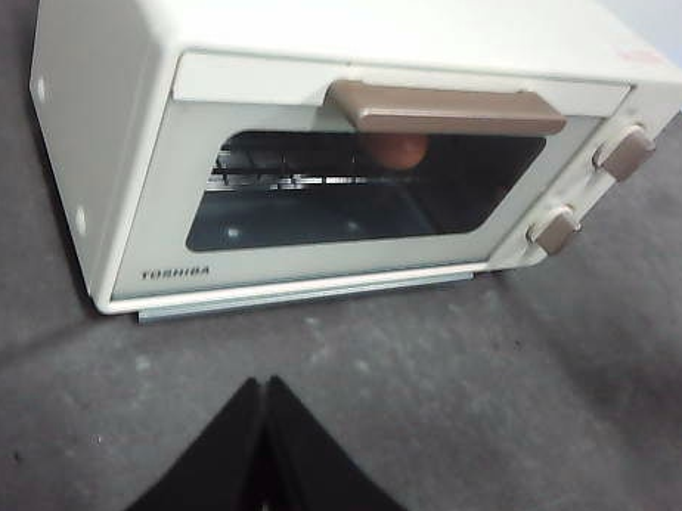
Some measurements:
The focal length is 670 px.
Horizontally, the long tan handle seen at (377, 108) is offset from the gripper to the right.
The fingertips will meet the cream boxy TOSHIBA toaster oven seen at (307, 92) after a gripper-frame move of 0.7 inches right, 1.0 inches up and 7.9 inches forward.
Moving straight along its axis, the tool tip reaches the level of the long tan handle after 7.5 inches.
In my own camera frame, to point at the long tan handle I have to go up.
